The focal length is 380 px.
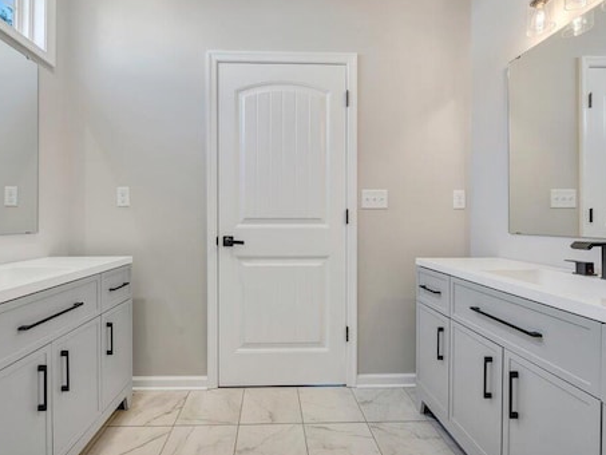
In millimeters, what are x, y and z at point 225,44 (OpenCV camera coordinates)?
(-494, -1151, 2328)

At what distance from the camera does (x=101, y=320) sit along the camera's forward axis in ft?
5.80

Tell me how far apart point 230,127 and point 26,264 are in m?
1.33

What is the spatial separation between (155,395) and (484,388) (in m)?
1.81

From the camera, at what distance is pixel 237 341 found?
237cm

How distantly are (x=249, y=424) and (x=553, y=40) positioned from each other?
242cm

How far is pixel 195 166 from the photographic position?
232cm

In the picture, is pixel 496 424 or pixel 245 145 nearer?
pixel 496 424

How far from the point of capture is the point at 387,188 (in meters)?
2.46

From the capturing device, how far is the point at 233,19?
91.7 inches

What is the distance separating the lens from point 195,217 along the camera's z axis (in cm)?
233

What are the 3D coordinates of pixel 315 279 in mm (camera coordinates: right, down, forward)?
(71, 328, 2412)

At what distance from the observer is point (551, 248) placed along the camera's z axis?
186 cm

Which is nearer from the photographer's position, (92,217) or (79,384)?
(79,384)

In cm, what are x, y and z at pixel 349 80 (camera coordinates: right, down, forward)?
(29, -93, 240)

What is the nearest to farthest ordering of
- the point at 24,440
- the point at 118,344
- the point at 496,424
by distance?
1. the point at 24,440
2. the point at 496,424
3. the point at 118,344

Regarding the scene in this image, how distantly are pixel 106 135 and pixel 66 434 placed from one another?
5.40 feet

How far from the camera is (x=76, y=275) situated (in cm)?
154

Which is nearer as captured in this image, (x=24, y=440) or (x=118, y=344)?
(x=24, y=440)

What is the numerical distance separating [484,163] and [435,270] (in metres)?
0.84

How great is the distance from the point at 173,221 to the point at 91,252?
0.54 meters

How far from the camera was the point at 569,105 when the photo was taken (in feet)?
5.64

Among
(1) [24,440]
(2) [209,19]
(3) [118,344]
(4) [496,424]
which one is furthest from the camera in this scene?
(2) [209,19]
